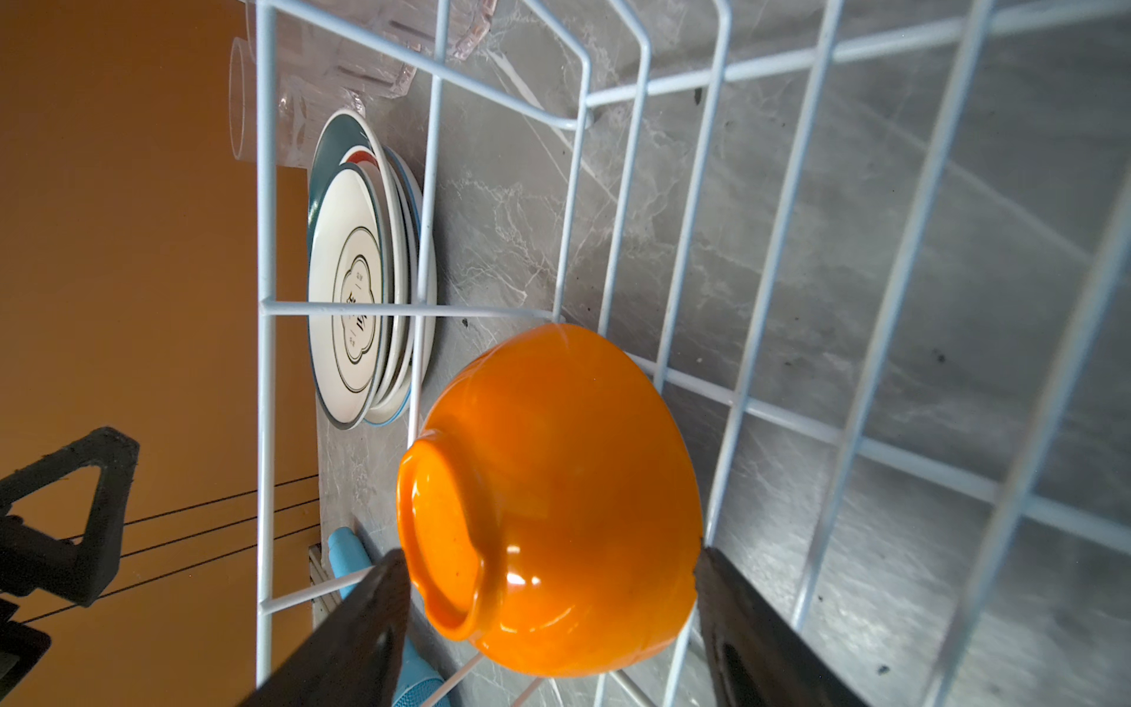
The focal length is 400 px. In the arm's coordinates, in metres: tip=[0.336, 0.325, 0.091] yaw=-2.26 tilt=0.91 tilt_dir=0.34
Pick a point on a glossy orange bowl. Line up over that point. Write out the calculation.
Glossy orange bowl: at (551, 519)
Going straight down, the gripper lands at: (568, 557)
Offset right in the picture: about -0.006 m
Offset up in the picture: about 0.008 m
Picture right, in the arm's axes = (cos(yaw), sin(yaw)) = (cos(-2.26), sin(-2.26)) = (-0.636, -0.772)
Picture up, in the arm's axes = (-sin(yaw), cos(yaw)) = (0.772, -0.636)
Move = offset right * picture right + offset up * picture up = -0.006 * (-0.636, -0.772) + 0.008 * (0.772, -0.636) = (0.010, 0.000) m
New position = tip + move = (0.336, 0.325) + (0.010, 0.000) = (0.346, 0.325) m
Length of the move = sqrt(0.010^2 + 0.000^2) = 0.010 m
Lined up to begin with (within 0.02 m)? 0.010 < 0.02, so yes
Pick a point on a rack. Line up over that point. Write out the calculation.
Rack: at (984, 23)
Going straight down, the gripper lands at: (568, 557)
Offset right in the picture: about 0.066 m
Offset up in the picture: about 0.118 m
Picture right, in the arm's axes = (cos(yaw), sin(yaw)) = (cos(-2.26), sin(-2.26)) = (-0.636, -0.772)
Picture up, in the arm's axes = (-sin(yaw), cos(yaw)) = (0.772, -0.636)
Move = offset right * picture right + offset up * picture up = 0.066 * (-0.636, -0.772) + 0.118 * (0.772, -0.636) = (0.049, -0.126) m
New position = tip + move = (0.336, 0.325) + (0.049, -0.126) = (0.385, 0.199) m
Length of the move = sqrt(0.049^2 + (-0.126)^2) = 0.135 m
Lined up to begin with (within 0.02 m)? 0.135 >= 0.02, so no
